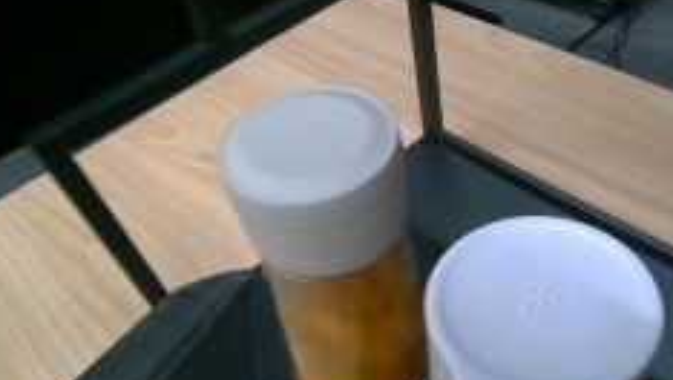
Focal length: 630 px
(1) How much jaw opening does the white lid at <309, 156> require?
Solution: Maybe 5 cm.
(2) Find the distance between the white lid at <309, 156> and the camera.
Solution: I'd estimate 19 cm.
